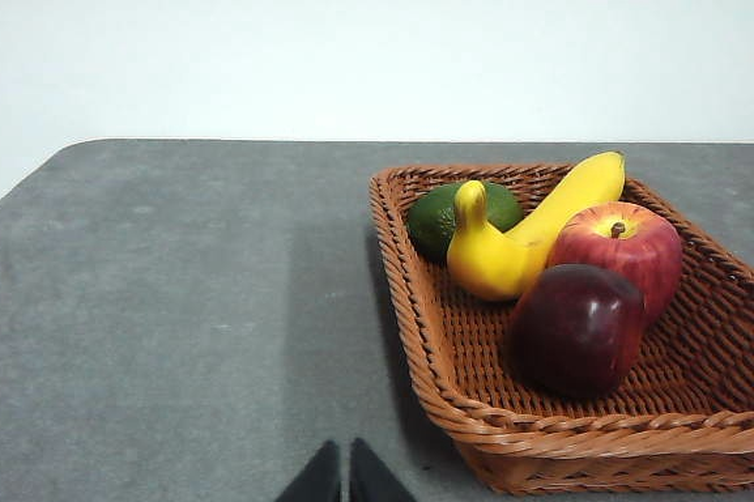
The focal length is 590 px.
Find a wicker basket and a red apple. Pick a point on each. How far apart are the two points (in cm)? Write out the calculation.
Wicker basket: at (442, 374), depth ≈ 23.3 cm
Red apple: at (618, 247), depth ≈ 31.4 cm
Offset across the image ≈ 12.1 cm
Depth offset = 31.4 - 23.3 = 8.1 cm
Total distance = sqrt(offset across the image^2 + depth offset^2) = sqrt(12.1^2 + 8.1^2) = 14.6 cm
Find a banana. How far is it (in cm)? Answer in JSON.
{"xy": [525, 237], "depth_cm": 35.9}
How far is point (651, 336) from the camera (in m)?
0.35
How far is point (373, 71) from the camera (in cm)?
66.5
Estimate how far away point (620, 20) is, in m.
0.65
